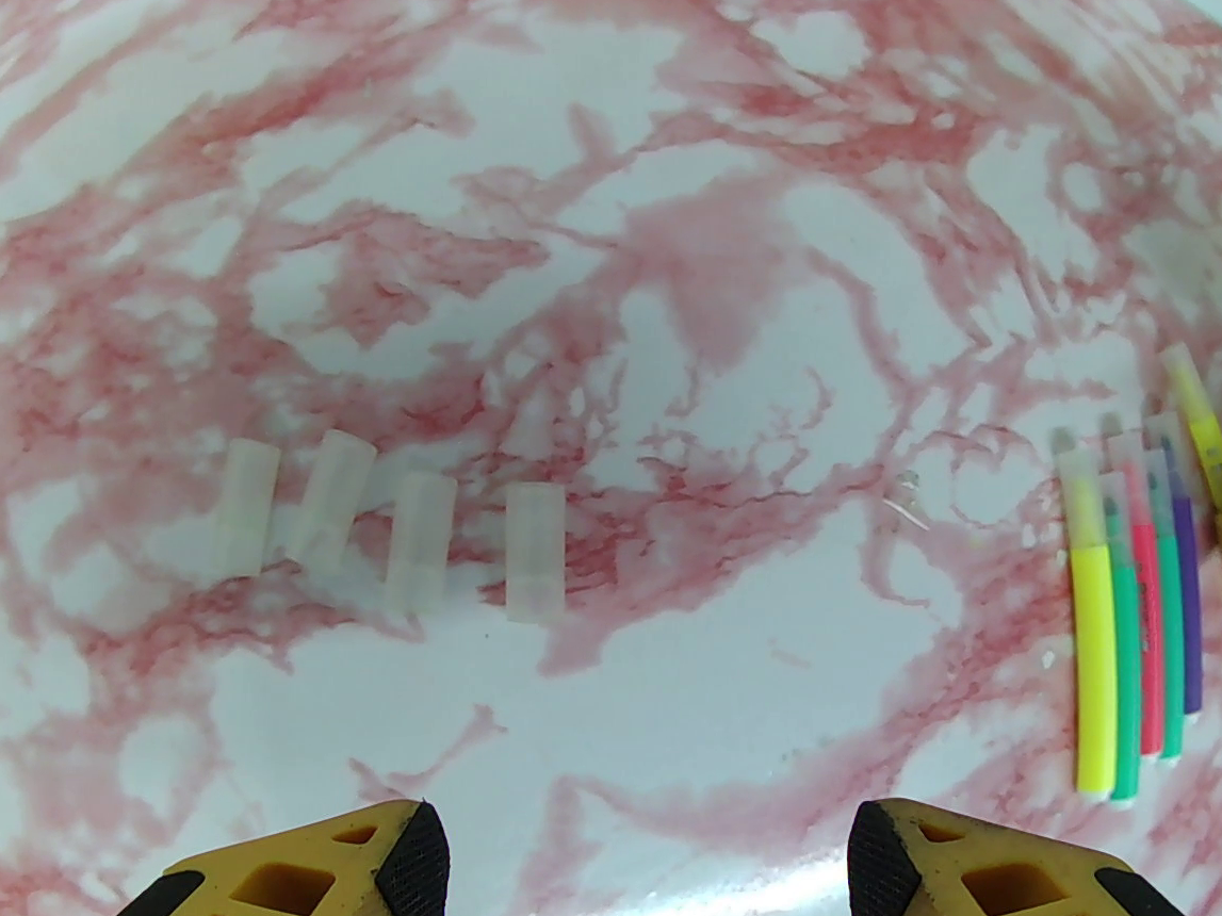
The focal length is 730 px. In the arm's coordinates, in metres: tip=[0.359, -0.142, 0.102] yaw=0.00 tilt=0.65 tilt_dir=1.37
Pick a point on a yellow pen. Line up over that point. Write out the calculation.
Yellow pen: pixel (1091, 561)
Where the gripper would land: (552, 711)
Error right in the picture ≈ 0.184 m
Error up in the picture ≈ 0.038 m
Picture right, in the arm's axes = (cos(yaw), sin(yaw)) = (cos(0.00), sin(0.00)) = (1.000, 0.000)
Picture up, in the arm's axes = (-sin(yaw), cos(yaw)) = (0.000, 1.000)
Move = error right × picture right + error up × picture up = 0.184 × (1.000, 0.000) + 0.038 × (0.000, 1.000) = (0.184, 0.038) m
New position = tip + move = (0.359, -0.142) + (0.184, 0.038) = (0.543, -0.104) m
Distance to move = √(0.184² + 0.038²) = 0.188 m
Lined up before moving (within 0.02 m)? 0.188 ≥ 0.02, so no
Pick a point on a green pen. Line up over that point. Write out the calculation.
Green pen: pixel (1114, 489)
Where the gripper would land: (552, 711)
Error right in the picture ≈ 0.199 m
Error up in the picture ≈ 0.064 m
Picture right, in the arm's axes = (cos(yaw), sin(yaw)) = (cos(0.00), sin(0.00)) = (1.000, 0.000)
Picture up, in the arm's axes = (-sin(yaw), cos(yaw)) = (0.000, 1.000)
Move = error right × picture right + error up × picture up = 0.199 × (1.000, 0.000) + 0.064 × (0.000, 1.000) = (0.199, 0.064) m
New position = tip + move = (0.359, -0.142) + (0.199, 0.064) = (0.558, -0.078) m
Distance to move = √(0.199² + 0.064²) = 0.209 m
Lined up before moving (within 0.02 m)? 0.209 ≥ 0.02, so no
